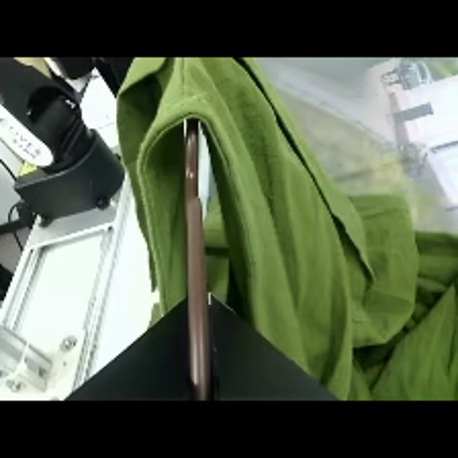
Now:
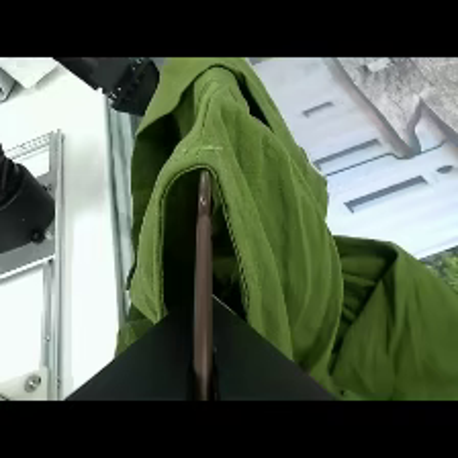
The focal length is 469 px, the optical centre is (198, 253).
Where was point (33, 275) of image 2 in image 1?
[92, 239]
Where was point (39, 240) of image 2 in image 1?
[104, 206]
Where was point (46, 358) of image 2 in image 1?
[87, 322]
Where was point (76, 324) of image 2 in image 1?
[121, 292]
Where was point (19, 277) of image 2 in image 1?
[79, 240]
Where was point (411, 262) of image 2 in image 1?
out of view
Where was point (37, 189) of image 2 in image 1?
[107, 155]
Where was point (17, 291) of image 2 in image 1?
[75, 254]
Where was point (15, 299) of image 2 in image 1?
[72, 261]
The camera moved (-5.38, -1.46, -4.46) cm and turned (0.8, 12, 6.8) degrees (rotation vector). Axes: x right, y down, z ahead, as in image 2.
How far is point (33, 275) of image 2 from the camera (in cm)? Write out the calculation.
Match in image 1: (92, 239)
Lens distortion: small
With the camera's turn undone = (92, 239) rotated by (-0.8, -12, -6.8) degrees = (-18, 264)
Parallax in x = -18 − 33 = -51 px
Pixels from centre = -18 − 198 = -216 px
Depth = (focal length × move right − pixels from centre × move ahead) / parallax = (469 × (-5.38) − (-216) × (-4.46)) / (-51) = (-2523.22 − 963.36) / (-51) = -3486.58 / (-51) = 68.4 cm
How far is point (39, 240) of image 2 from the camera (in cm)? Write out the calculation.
Match in image 1: (104, 206)
Lens distortion: small
With the camera's turn undone = (104, 206) rotated by (-0.8, -12, -6.8) degrees = (-9, 228)
Parallax in x = -9 − 39 = -48 px
Pixels from centre = -9 − 198 = -207 px
Depth = (focal length × move right − pixels from centre × move ahead) / parallax = (469 × (-5.38) − (-207) × (-4.46)) / (-48) = (-2523.22 − 923.22) / (-48) = -3446.44 / (-48) = 71.8 cm
